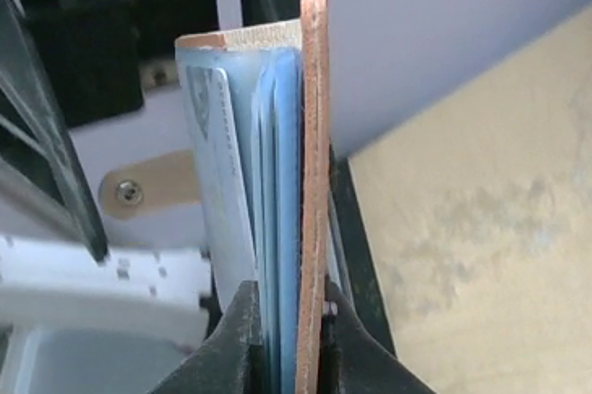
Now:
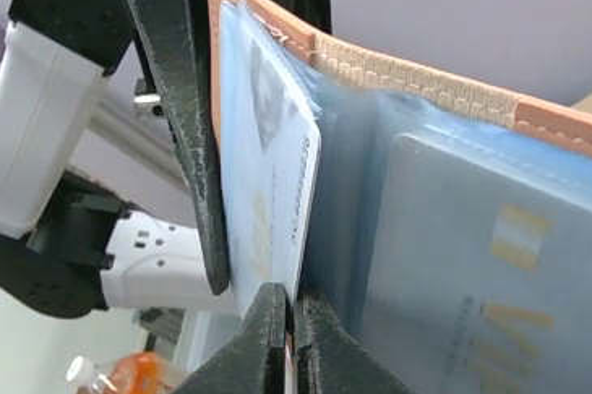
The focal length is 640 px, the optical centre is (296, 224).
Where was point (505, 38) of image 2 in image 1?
[338, 67]
